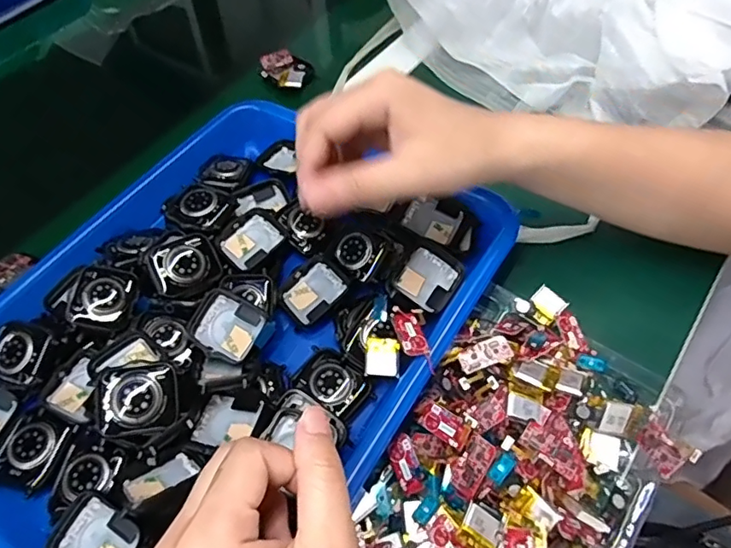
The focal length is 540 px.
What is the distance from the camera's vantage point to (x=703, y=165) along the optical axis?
30.9cm

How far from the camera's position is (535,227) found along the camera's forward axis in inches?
15.21

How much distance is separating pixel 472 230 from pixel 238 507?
0.237 metres

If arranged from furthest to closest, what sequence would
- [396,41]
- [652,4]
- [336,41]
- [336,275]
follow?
[336,41] > [396,41] > [652,4] > [336,275]

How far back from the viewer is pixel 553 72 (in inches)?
16.77

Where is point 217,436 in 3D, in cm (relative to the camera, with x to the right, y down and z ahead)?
(-7.8, 8.5, 28.1)

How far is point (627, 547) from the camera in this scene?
26.9cm

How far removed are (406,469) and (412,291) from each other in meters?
0.104

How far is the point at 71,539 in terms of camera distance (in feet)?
0.830

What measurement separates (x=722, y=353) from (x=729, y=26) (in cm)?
48.0

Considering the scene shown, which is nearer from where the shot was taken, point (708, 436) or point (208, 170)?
point (208, 170)

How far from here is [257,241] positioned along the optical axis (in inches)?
14.10

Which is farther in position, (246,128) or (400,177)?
(246,128)

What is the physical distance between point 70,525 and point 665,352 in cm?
33.7

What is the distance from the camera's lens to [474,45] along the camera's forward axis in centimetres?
45.3

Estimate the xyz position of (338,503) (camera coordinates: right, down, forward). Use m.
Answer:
(-0.010, 0.087, 0.205)

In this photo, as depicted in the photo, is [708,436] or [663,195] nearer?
[663,195]

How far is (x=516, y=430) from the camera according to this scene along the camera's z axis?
0.284 m

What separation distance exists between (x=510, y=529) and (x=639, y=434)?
98 millimetres

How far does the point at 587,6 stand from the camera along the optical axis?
0.406 meters

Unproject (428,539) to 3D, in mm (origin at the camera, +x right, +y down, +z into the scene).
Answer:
(30, 128, 263)

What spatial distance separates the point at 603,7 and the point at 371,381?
318mm

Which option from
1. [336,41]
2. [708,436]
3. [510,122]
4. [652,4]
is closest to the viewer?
[510,122]
